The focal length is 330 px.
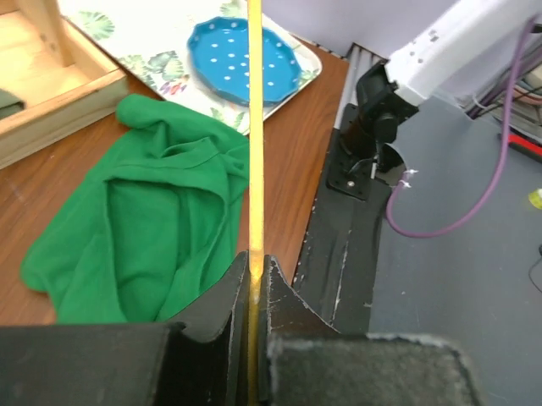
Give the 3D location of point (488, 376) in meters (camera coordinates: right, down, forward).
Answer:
(0.287, 0.232, 0.442)

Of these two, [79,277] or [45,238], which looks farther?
[45,238]

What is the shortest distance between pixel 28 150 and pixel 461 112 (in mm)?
795

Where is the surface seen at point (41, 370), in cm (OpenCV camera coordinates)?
(-2.2, 1.6, 3.1)

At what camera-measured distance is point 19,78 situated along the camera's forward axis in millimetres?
431

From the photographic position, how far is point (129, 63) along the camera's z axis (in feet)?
1.639

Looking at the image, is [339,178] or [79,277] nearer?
[79,277]

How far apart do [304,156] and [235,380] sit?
48.4 centimetres

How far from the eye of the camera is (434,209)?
21.94 inches

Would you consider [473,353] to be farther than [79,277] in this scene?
Yes

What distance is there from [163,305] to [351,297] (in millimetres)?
237

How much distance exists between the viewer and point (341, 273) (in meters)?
0.448

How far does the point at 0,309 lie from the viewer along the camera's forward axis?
31.8 centimetres

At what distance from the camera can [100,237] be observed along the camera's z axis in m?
0.344

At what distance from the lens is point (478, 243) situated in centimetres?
55.3

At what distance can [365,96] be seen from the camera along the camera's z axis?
1.493 feet

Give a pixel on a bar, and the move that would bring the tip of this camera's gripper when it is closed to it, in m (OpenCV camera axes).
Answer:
[255,127], offset (0.000, -0.054, -0.026)

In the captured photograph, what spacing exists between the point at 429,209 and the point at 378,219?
0.359 feet
